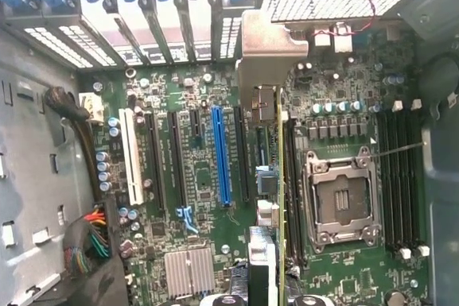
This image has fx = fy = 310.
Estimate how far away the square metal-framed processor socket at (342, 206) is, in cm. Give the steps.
Actual span ≈ 8.4 cm
Endpoints: (338, 159), (345, 242)
Apparent span = sqrt((345 - 338)^2 + (242 - 159)^2) = 83 px
Depth = focal length * actual span / apparent span = 310 * 8.4 / 83 = 31.4 cm
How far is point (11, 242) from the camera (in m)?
0.171
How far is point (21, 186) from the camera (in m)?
0.188
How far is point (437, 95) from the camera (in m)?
0.295
